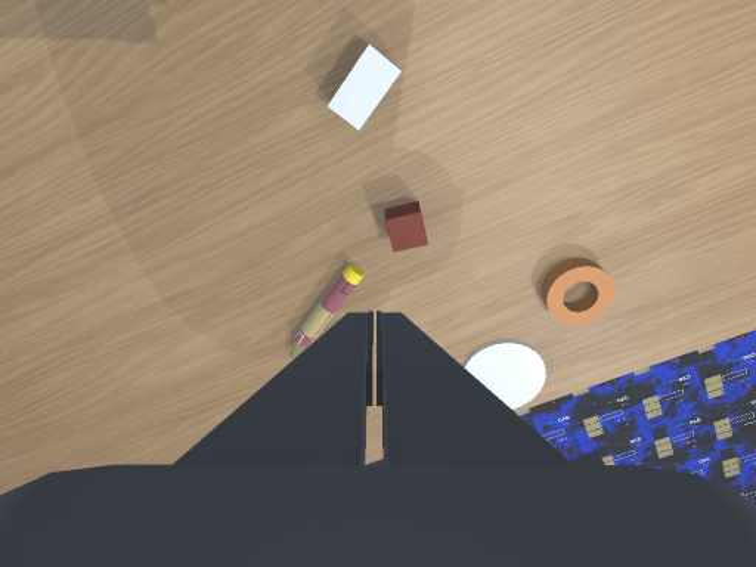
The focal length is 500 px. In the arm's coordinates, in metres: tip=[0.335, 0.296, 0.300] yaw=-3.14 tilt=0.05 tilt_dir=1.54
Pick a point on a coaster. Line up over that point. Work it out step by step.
Coaster: pixel (508, 371)
Going straight down, the gripper lands at: (376, 132)
Offset right in the picture ≈ 0.137 m
Offset up in the picture ≈ -0.235 m
Picture right, in the arm's axes = (cos(yaw), sin(yaw)) = (cos(-3.14), sin(-3.14)) = (-1.000, -0.002)
Picture up, in the arm's axes = (-sin(yaw), cos(yaw)) = (0.002, -1.000)
Move = offset right × picture right + offset up × picture up = 0.137 × (-1.000, -0.002) + (-0.235) × (0.002, -1.000) = (-0.137, 0.235) m
Goal = tip + move = (0.335, 0.296) + (-0.137, 0.235) = (0.198, 0.531) m
Length of the move = √((-0.137)² + 0.235²) = 0.272 m
Already lined up (within 0.02 m)? 0.272 ≥ 0.02, so no
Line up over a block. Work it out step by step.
Block: pixel (363, 87)
Going straight down, the gripper lands at: (376, 132)
Offset right in the picture ≈ -0.010 m
Offset up in the picture ≈ 0.036 m
Picture right, in the arm's axes = (cos(yaw), sin(yaw)) = (cos(-3.14), sin(-3.14)) = (-1.000, -0.002)
Picture up, in the arm's axes = (-sin(yaw), cos(yaw)) = (0.002, -1.000)
Move = offset right × picture right + offset up × picture up = -0.010 × (-1.000, -0.002) + 0.036 × (0.002, -1.000) = (0.010, -0.036) m
Goal = tip + move = (0.335, 0.296) + (0.010, -0.036) = (0.345, 0.260) m
Length of the move = √(0.010² + (-0.036)²) = 0.037 m
Already lined up (within 0.02 m)? 0.037 ≥ 0.02, so no
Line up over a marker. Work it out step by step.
Marker: pixel (327, 307)
Going straight down, the gripper lands at: (376, 132)
Offset right in the picture ≈ -0.044 m
Offset up in the picture ≈ -0.155 m
Picture right, in the arm's axes = (cos(yaw), sin(yaw)) = (cos(-3.14), sin(-3.14)) = (-1.000, -0.002)
Picture up, in the arm's axes = (-sin(yaw), cos(yaw)) = (0.002, -1.000)
Move = offset right × picture right + offset up × picture up = -0.044 × (-1.000, -0.002) + (-0.155) × (0.002, -1.000) = (0.044, 0.155) m
Goal = tip + move = (0.335, 0.296) + (0.044, 0.155) = (0.379, 0.451) m
Length of the move = √(0.044² + 0.155²) = 0.161 m
Already lined up (within 0.02 m)? 0.161 ≥ 0.02, so no
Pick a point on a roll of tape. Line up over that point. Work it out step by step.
Roll of tape: pixel (588, 301)
Going straight down, the gripper lands at: (376, 132)
Offset right in the picture ≈ 0.200 m
Offset up in the picture ≈ -0.150 m
Picture right, in the arm's axes = (cos(yaw), sin(yaw)) = (cos(-3.14), sin(-3.14)) = (-1.000, -0.002)
Picture up, in the arm's axes = (-sin(yaw), cos(yaw)) = (0.002, -1.000)
Move = offset right × picture right + offset up × picture up = 0.200 × (-1.000, -0.002) + (-0.150) × (0.002, -1.000) = (-0.200, 0.150) m
Goal = tip + move = (0.335, 0.296) + (-0.200, 0.150) = (0.135, 0.446) m
Length of the move = √((-0.200)² + 0.150²) = 0.250 m
Already lined up (within 0.02 m)? 0.250 ≥ 0.02, so no
